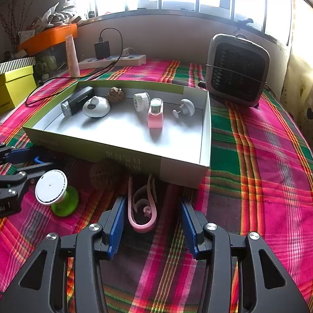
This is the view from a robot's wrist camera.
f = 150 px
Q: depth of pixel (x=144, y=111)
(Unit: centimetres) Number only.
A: 21.2
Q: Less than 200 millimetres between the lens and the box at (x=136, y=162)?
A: Yes.
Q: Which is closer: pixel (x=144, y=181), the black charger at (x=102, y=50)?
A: pixel (x=144, y=181)
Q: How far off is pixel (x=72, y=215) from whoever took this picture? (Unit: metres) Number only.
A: 0.112
